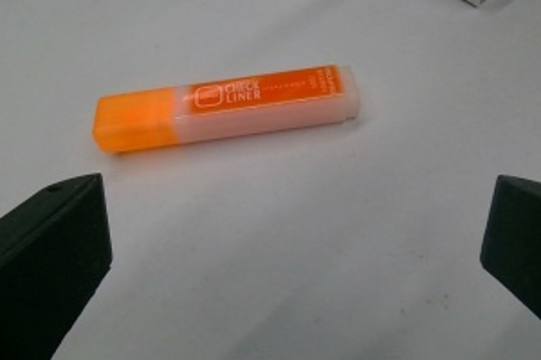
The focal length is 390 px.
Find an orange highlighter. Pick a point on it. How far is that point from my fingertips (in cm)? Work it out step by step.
Where the fingertips would meet: pixel (300, 209), depth ≈ 11.4 cm
Orange highlighter: pixel (166, 116), depth ≈ 17.0 cm
Forward = object depth - fingertip depth = 17.0 - 11.4 = 5.6 cm
Right of the fingertips ≈ -5.3 cm
Down from the fingertips ≈ -3.7 cm
Total distance = √(forward² + right² + down²) = √(5.6² + (-5.3)² + (-3.7)²) = 8.6 cm
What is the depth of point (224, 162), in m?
0.175
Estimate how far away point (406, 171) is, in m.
0.160
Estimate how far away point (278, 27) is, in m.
0.217
